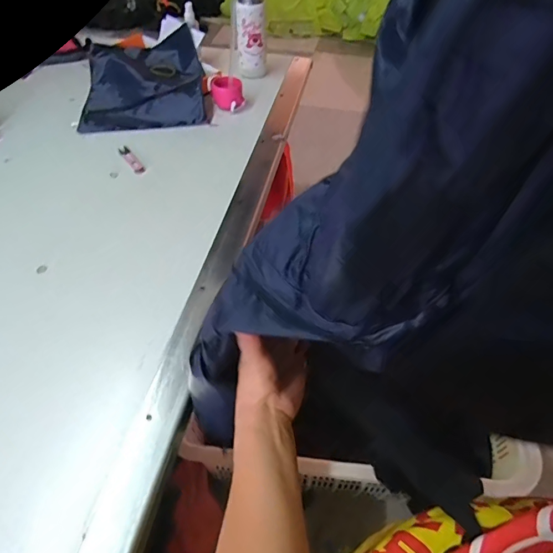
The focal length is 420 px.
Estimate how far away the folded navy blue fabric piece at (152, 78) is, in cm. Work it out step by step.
Opposite edges: (81, 113), (210, 113)
Real size ≈ 30.2 cm
Size in pixels = 210 - 81 = 129 px
Distance = focal length × real size / size in pixels = 420 × 30.2 / 129 = 98.3 cm
